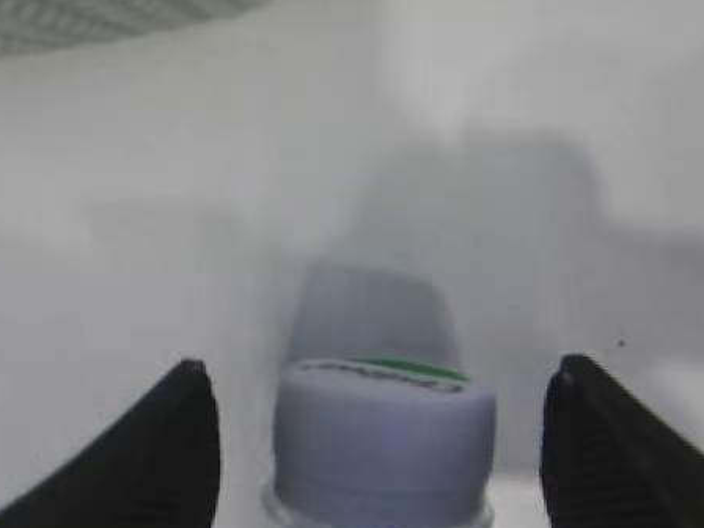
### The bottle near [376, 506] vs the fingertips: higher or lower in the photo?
lower

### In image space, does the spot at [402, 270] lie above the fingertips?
yes

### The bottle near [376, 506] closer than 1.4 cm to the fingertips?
no

